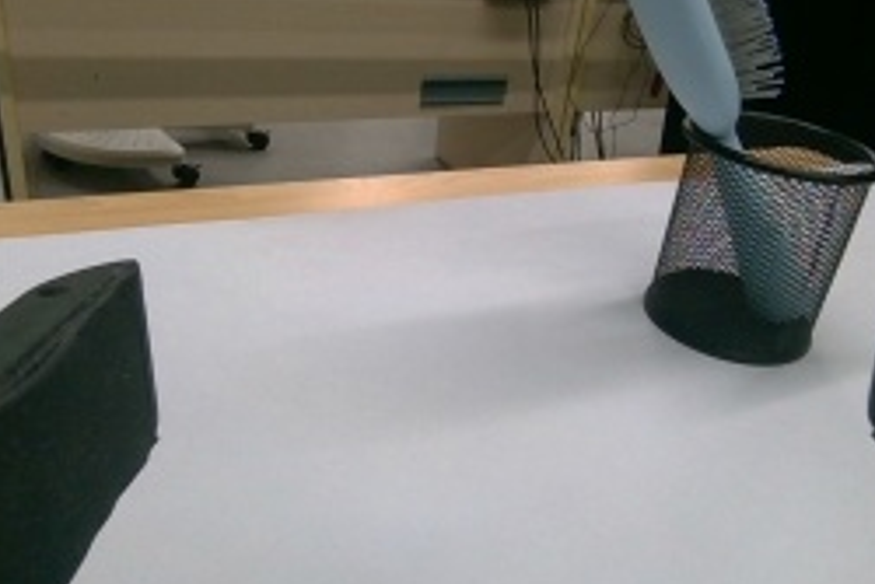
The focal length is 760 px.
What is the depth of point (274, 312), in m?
0.351
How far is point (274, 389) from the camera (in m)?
0.301
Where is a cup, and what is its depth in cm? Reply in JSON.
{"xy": [768, 204], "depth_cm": 32.2}
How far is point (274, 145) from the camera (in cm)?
230.5
